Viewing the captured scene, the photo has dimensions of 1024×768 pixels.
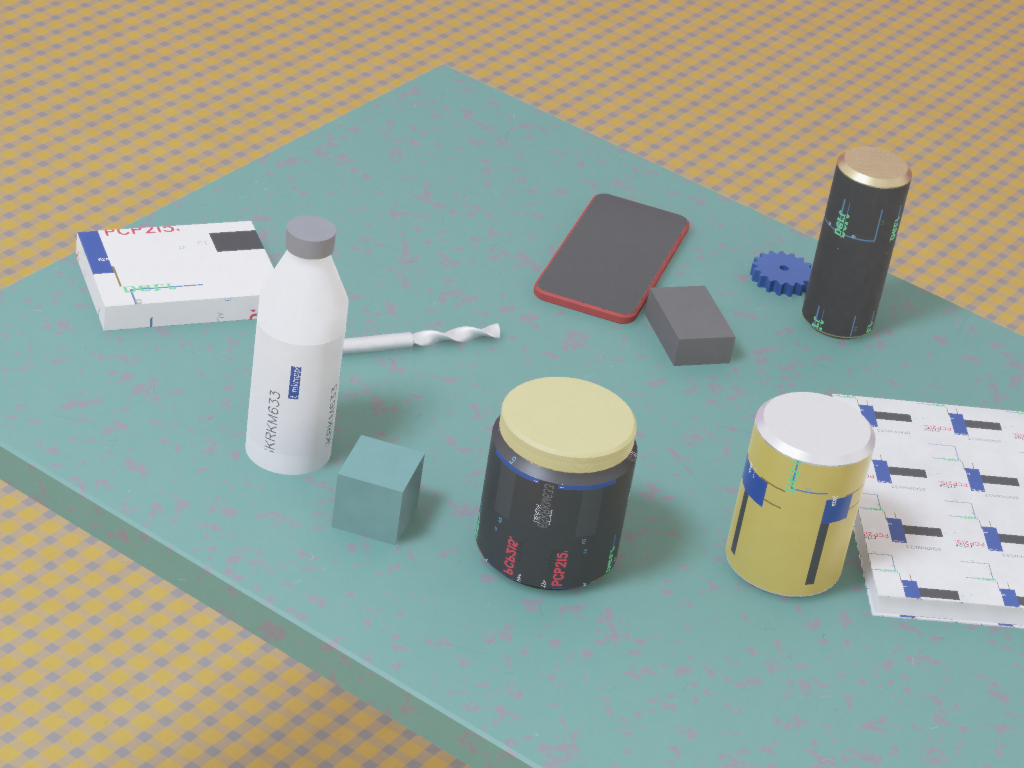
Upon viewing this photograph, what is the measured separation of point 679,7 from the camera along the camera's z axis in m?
3.69

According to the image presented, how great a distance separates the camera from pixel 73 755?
7.482ft

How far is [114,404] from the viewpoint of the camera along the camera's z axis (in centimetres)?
166.9

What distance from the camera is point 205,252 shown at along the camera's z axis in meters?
1.79

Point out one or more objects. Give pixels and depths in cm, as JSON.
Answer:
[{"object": "can", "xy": [799, 494], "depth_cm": 154.9}]

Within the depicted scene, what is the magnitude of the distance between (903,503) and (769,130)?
180.0 cm

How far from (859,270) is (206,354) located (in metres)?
0.46

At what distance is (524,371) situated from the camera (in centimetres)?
176.3

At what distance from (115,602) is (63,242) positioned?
64.2 cm

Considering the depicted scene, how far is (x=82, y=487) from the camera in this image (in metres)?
1.59

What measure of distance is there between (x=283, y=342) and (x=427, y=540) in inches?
5.98

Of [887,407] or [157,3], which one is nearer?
[887,407]

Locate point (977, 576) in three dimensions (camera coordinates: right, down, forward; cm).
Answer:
(29.2, 12.1, 161.4)

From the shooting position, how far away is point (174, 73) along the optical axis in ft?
10.91

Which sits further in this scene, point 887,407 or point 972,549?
point 887,407

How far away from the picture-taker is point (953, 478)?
1.70 m

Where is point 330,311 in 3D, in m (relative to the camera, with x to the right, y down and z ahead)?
(-0.111, -0.044, 1.572)

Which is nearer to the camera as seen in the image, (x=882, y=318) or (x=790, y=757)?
(x=790, y=757)
